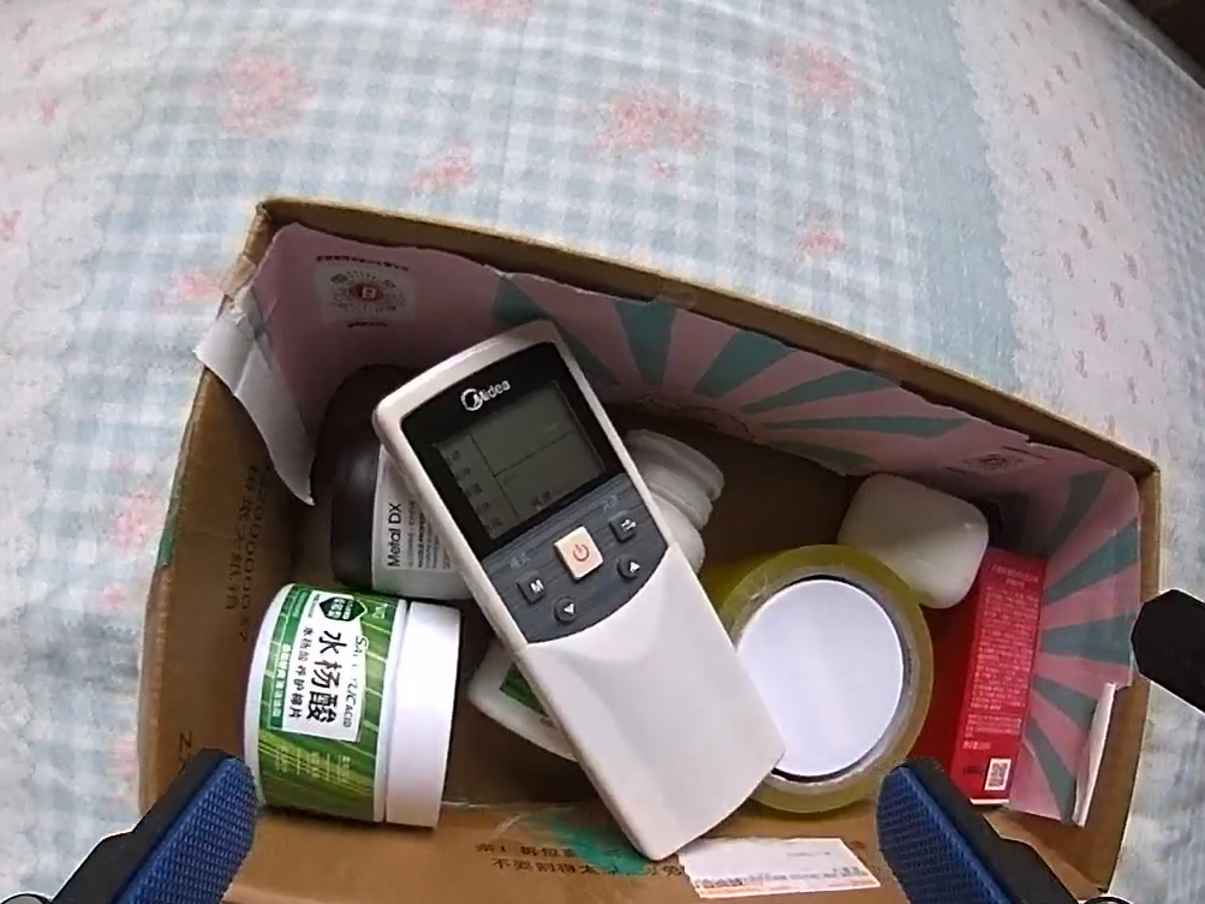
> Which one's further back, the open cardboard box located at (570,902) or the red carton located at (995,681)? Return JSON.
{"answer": "red carton"}
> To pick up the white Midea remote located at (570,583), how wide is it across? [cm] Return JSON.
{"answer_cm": 5.4}
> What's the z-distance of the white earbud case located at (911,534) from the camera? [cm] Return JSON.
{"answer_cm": 25.9}
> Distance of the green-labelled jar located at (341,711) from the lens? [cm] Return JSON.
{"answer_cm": 18.7}
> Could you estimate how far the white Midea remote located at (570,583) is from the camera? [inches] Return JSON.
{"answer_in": 7.9}
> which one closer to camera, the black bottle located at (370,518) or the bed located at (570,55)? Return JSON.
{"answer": "black bottle"}
